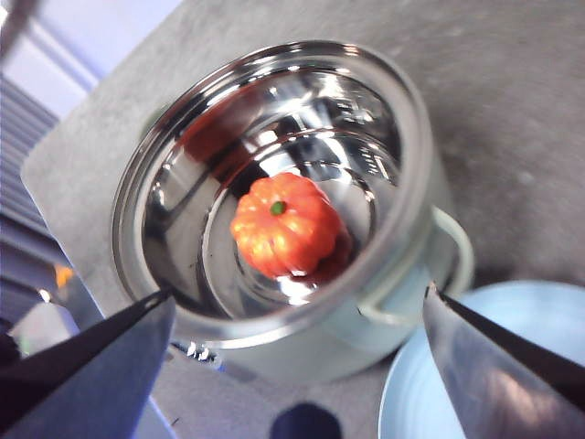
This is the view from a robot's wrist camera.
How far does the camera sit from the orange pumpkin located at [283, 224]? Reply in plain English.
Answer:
The distance from the camera to the orange pumpkin located at [283, 224] is 28.9 cm.
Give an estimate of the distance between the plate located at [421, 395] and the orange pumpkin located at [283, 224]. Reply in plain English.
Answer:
The distance of the plate located at [421, 395] from the orange pumpkin located at [283, 224] is about 15.8 cm.
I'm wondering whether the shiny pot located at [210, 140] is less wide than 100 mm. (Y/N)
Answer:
N
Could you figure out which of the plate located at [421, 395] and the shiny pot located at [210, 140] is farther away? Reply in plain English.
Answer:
From the camera's viewpoint, the farther of the plate located at [421, 395] and the shiny pot located at [210, 140] is the shiny pot.
